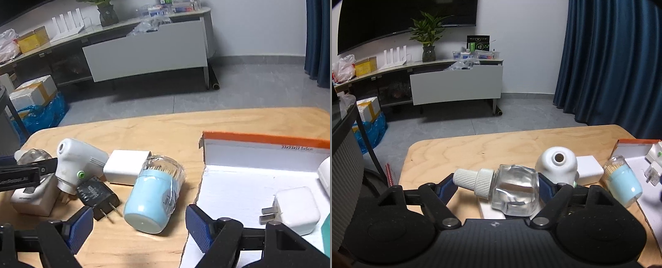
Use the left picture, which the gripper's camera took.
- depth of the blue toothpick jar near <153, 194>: 195 millimetres.
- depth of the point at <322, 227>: 168 millimetres.
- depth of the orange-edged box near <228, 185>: 239 millimetres.
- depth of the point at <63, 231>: 84 millimetres.
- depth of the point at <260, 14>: 1307 millimetres.
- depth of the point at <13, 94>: 1144 millimetres.
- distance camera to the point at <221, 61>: 1564 millimetres.
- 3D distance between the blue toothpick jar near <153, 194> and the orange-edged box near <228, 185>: 92 millimetres.
